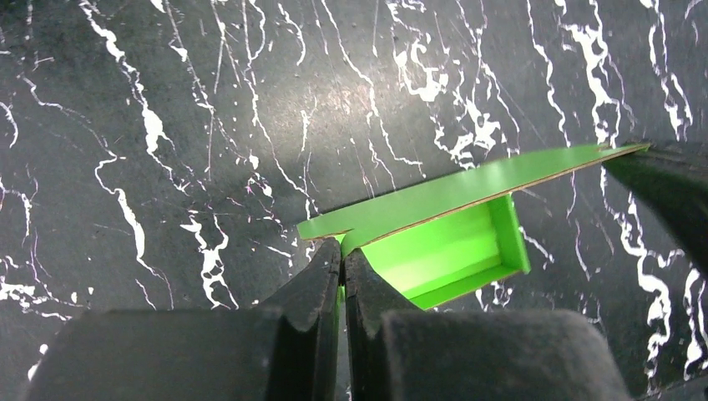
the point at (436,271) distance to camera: 271 millimetres
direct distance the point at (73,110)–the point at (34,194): 61 millimetres
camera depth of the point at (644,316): 312 millimetres
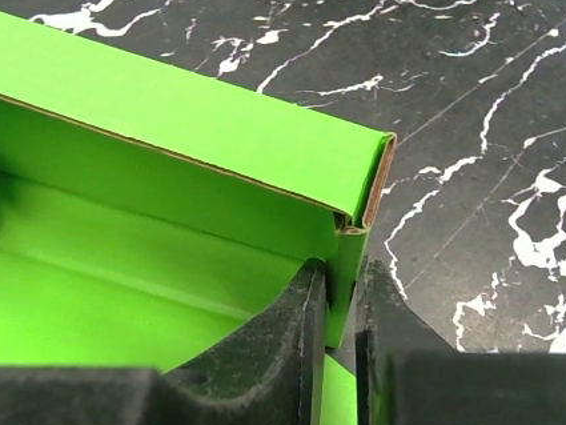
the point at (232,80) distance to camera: 226 millimetres
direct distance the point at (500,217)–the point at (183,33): 143 millimetres
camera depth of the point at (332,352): 178 millimetres
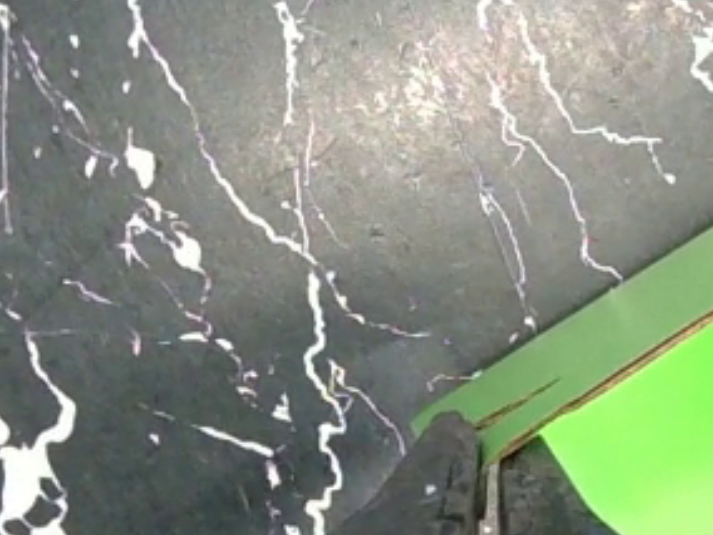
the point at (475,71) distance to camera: 253 millimetres
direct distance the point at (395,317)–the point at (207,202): 50 millimetres
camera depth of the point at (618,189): 253 millimetres
